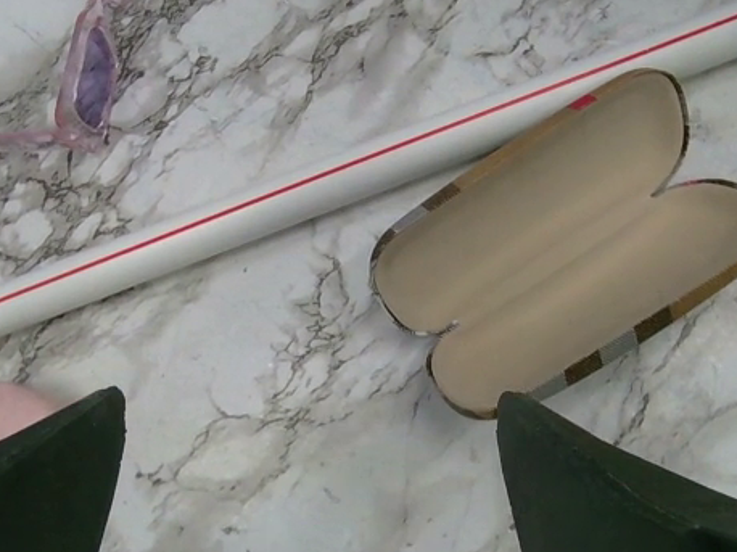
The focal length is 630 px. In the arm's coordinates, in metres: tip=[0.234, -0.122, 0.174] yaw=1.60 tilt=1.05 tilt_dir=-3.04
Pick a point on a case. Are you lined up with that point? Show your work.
Case: pixel (560, 253)
Where the gripper would land, going straight down: (368, 420)
Error right in the picture ~ 0.095 m
Error up in the picture ~ 0.079 m
Picture right, in the arm's axes = (cos(yaw), sin(yaw)) = (cos(1.60), sin(1.60)) = (-0.029, 1.000)
Picture up, in the arm's axes = (-sin(yaw), cos(yaw)) = (-1.000, -0.029)
Move = error right * picture right + error up * picture up = 0.095 * (-0.029, 1.000) + 0.079 * (-1.000, -0.029) = (-0.082, 0.093) m
New position = tip + move = (0.234, -0.122) + (-0.082, 0.093) = (0.152, -0.029) m
Distance to move = sqrt((-0.082)**2 + 0.093**2) = 0.124 m
Lined up (within 0.02 m)? 0.124 >= 0.02, so no
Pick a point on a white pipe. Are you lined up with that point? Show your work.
White pipe: pixel (441, 142)
Where the gripper would land, going straight down: (368, 420)
Error right in the picture ~ 0.039 m
Error up in the picture ~ 0.127 m
Picture right, in the arm's axes = (cos(yaw), sin(yaw)) = (cos(1.60), sin(1.60)) = (-0.029, 1.000)
Picture up, in the arm's axes = (-sin(yaw), cos(yaw)) = (-1.000, -0.029)
Move = error right * picture right + error up * picture up = 0.039 * (-0.029, 1.000) + 0.127 * (-1.000, -0.029) = (-0.128, 0.035) m
New position = tip + move = (0.234, -0.122) + (-0.128, 0.035) = (0.106, -0.087) m
Distance to move = sqrt((-0.128)**2 + 0.035**2) = 0.133 m
Lined up (within 0.02 m)? 0.133 >= 0.02, so no
